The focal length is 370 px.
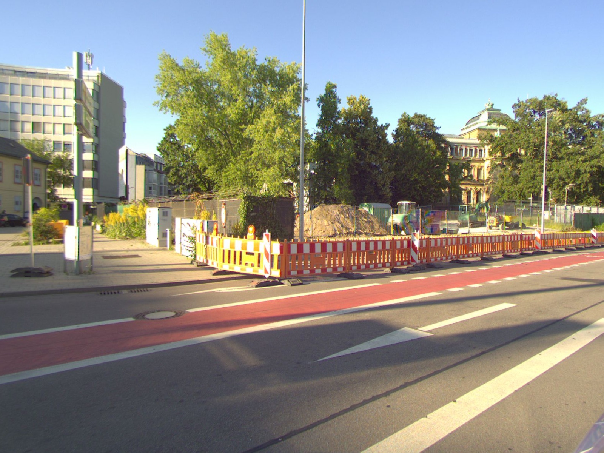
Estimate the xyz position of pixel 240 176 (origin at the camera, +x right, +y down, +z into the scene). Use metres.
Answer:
(-7.19, -5.65, 44.18)

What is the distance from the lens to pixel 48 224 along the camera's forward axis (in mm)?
23082

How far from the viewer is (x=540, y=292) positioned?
26.3 ft

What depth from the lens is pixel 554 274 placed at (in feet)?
35.5

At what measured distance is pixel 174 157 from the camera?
1913 inches

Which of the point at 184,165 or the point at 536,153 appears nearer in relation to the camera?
the point at 184,165

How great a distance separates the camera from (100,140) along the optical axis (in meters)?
74.2

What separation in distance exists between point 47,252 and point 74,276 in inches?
237

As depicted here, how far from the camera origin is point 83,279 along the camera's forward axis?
31.1ft

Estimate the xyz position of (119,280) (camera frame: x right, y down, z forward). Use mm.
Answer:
(-4474, 1274, 9424)

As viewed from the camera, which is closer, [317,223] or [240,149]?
[317,223]

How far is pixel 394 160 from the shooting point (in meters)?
53.4

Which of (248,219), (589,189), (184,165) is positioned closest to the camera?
(248,219)

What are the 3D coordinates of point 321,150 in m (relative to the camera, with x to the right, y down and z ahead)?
(2.47, -9.26, 47.24)

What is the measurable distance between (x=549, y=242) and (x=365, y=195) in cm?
2954

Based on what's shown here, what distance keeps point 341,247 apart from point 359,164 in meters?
41.6

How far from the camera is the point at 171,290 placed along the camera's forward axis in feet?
29.0

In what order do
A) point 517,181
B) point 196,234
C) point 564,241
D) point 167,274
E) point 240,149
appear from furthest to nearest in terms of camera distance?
1. point 517,181
2. point 240,149
3. point 564,241
4. point 196,234
5. point 167,274

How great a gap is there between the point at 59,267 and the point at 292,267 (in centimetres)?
679

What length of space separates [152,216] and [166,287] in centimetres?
1064

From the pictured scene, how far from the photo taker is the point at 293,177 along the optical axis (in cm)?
6459

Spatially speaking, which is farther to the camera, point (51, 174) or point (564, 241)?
point (51, 174)

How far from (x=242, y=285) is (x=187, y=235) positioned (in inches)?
192
